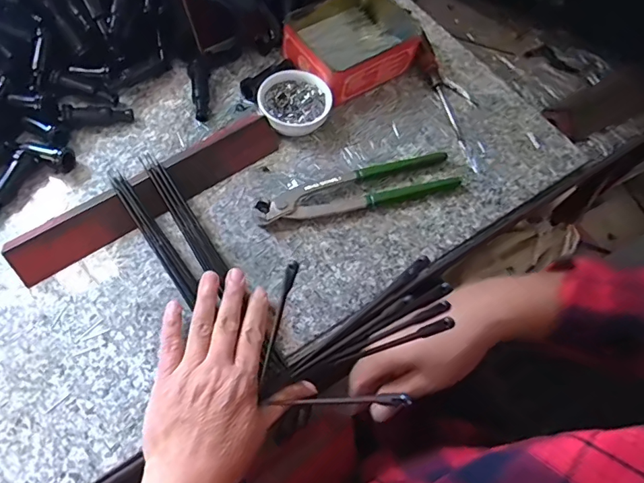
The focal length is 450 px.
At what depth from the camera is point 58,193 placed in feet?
1.331

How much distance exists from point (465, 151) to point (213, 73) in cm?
28.2

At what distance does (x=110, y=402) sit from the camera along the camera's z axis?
330mm

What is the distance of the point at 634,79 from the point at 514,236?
346mm

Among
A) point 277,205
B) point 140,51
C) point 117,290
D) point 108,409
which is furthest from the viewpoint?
point 140,51

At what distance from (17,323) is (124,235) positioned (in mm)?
111

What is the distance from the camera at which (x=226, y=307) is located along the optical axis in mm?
348

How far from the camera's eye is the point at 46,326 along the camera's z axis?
34.7cm

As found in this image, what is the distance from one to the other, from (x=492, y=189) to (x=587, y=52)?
0.278m

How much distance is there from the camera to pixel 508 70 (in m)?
0.590

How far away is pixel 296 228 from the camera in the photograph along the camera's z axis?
1.374 feet

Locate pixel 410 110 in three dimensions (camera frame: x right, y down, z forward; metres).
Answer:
(0.093, -0.140, 0.501)

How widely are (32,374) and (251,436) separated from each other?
6.97 inches

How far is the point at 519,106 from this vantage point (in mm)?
528

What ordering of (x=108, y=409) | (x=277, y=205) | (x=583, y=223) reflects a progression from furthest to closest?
1. (x=583, y=223)
2. (x=277, y=205)
3. (x=108, y=409)

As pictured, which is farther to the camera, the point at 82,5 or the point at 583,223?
the point at 583,223

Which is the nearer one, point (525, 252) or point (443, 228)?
point (443, 228)

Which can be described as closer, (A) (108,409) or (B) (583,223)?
(A) (108,409)

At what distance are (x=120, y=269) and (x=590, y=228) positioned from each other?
1457 mm

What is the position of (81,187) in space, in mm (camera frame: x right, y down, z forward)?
(-228, -51, 407)

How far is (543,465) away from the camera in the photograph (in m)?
0.258

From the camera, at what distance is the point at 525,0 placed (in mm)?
609

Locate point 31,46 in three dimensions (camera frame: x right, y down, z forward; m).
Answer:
(-0.299, -0.201, 0.436)
